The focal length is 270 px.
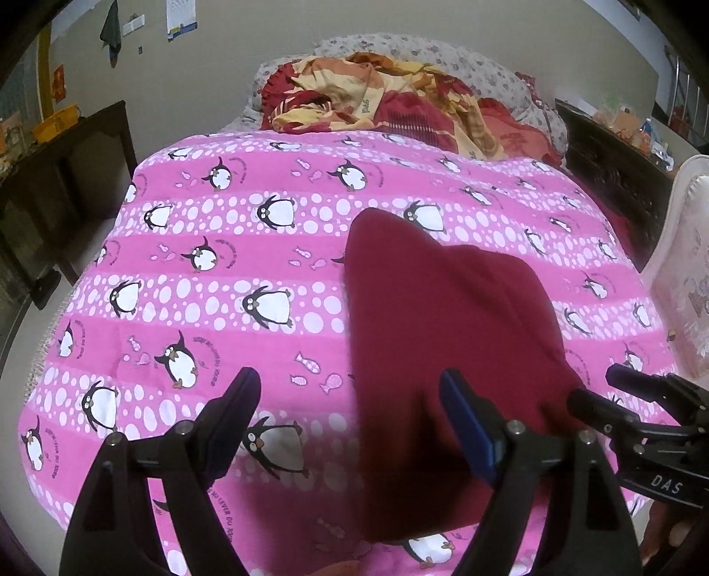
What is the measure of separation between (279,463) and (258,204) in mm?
306

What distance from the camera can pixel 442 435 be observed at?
13.3 cm

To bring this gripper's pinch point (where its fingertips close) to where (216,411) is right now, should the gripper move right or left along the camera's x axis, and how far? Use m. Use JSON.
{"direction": "left", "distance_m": 0.045}

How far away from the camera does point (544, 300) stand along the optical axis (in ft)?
0.651

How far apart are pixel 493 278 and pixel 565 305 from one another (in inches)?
7.10

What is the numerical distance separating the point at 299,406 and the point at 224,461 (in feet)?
0.457

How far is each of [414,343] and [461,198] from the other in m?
0.268

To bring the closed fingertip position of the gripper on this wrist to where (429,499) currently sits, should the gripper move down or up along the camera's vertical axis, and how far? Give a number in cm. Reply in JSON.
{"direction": "down", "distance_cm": 7.8}

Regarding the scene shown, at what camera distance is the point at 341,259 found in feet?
1.008

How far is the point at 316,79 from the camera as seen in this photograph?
563mm

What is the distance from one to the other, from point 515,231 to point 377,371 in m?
0.305

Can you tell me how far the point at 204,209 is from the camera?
32.7 centimetres

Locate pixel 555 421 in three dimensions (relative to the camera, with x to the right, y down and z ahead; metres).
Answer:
(0.137, 0.084, 0.130)

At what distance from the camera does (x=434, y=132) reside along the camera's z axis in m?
0.678

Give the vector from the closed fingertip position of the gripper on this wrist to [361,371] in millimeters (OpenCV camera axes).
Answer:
(8, 14, 41)

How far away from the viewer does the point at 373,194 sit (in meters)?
0.344

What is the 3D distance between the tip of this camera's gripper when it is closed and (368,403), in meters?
0.042

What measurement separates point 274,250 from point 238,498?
26.4 centimetres

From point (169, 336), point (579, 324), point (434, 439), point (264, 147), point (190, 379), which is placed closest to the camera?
point (434, 439)

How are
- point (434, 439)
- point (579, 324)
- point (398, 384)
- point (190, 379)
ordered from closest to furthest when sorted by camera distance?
point (434, 439), point (398, 384), point (190, 379), point (579, 324)

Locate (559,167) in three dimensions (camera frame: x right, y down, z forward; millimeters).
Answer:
(764, -471, 688)

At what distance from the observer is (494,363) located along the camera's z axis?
0.537ft

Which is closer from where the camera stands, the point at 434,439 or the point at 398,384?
the point at 434,439

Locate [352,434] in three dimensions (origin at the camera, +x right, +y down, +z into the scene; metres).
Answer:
(0.001, 0.107, 0.192)

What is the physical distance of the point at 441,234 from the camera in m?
0.320

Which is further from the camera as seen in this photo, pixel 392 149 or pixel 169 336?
pixel 392 149

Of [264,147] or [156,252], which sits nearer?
[156,252]
